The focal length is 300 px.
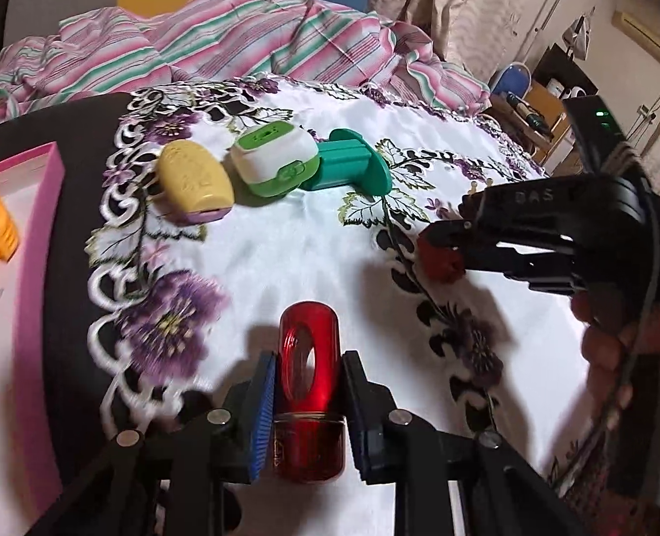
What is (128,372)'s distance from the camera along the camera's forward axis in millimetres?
110

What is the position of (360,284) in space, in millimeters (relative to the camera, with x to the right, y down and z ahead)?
(18, 10, 182)

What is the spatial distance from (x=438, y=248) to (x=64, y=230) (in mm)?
252

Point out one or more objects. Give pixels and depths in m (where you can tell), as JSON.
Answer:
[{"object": "green-and-white case", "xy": [273, 162], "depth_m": 0.166}, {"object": "yellow oval case", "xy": [195, 179], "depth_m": 0.156}, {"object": "white embroidered tablecloth", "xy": [296, 251], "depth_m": 0.181}, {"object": "pink tray", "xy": [40, 231]}, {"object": "teal flanged spool", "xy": [355, 167], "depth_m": 0.224}]

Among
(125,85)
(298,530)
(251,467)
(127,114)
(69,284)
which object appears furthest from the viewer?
(125,85)

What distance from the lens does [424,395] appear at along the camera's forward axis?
0.149m

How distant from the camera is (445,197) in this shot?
0.964 ft

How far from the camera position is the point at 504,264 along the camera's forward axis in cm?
19.2

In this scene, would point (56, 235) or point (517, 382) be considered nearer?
point (56, 235)

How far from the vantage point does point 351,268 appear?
18.8 centimetres

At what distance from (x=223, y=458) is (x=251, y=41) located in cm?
61.4

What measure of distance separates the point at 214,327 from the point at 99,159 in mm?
183

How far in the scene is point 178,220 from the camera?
164mm

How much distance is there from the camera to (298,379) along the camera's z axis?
0.101 metres

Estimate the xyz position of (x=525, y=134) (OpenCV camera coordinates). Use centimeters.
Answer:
(118.9, -80.7, 141.2)

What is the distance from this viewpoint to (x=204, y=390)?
115mm

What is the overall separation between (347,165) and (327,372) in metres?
0.163

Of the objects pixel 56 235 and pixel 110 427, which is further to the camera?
pixel 56 235
